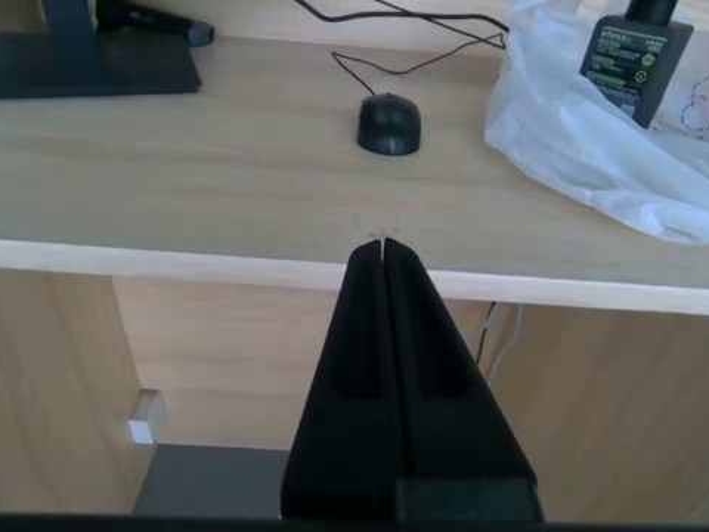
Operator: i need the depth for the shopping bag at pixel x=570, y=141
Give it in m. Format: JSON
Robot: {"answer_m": 0.340}
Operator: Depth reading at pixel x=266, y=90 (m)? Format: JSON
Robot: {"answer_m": 0.504}
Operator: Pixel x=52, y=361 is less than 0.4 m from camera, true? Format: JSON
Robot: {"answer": false}
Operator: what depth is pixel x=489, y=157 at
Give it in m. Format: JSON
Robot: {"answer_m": 0.411}
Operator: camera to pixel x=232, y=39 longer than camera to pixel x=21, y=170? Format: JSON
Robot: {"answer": true}
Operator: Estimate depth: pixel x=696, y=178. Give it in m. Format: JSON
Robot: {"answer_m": 0.302}
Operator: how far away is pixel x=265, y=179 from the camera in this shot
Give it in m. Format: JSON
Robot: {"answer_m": 0.348}
